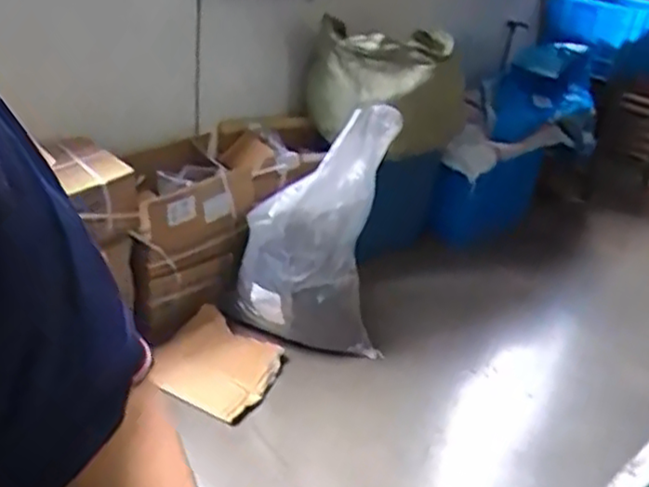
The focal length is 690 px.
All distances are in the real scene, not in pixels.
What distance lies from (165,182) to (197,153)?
17.6 centimetres

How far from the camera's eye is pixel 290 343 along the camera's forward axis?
73.74 inches

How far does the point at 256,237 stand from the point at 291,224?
0.102 meters

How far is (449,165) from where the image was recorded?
2.577 metres

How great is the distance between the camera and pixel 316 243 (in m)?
1.803

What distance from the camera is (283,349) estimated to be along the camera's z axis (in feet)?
6.062

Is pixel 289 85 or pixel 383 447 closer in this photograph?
pixel 383 447

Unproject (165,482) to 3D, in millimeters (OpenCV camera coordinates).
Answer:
(-73, 110, 318)

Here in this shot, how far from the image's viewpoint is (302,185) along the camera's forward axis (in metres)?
1.721

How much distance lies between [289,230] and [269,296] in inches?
7.40

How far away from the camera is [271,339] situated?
6.186 ft

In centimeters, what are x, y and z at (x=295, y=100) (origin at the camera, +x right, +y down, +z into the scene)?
(-9.6, -46.7, 226.5)

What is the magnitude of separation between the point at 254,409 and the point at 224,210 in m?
0.539

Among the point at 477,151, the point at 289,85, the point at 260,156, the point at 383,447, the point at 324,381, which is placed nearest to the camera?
the point at 383,447

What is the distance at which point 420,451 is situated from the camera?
1632 mm

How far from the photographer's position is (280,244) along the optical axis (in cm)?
182.9

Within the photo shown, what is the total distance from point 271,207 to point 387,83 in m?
0.500

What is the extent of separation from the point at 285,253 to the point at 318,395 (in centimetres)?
37.5

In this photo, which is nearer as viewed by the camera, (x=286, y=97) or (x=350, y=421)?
(x=350, y=421)

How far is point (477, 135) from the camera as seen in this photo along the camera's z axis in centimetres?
270.9

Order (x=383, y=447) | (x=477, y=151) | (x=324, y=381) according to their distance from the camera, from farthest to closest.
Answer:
1. (x=477, y=151)
2. (x=324, y=381)
3. (x=383, y=447)

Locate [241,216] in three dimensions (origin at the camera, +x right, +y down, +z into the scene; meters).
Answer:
(-0.243, -0.080, 2.023)

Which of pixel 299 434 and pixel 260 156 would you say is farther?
pixel 260 156
